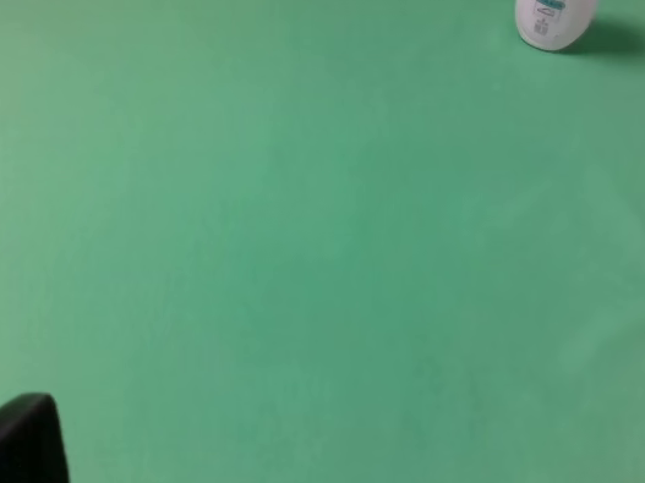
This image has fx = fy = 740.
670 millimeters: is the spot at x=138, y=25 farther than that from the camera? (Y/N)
N
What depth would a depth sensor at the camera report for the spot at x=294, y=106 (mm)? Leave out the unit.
432
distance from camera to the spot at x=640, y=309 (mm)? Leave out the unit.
347
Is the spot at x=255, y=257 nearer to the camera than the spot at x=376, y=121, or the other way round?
spot at x=255, y=257
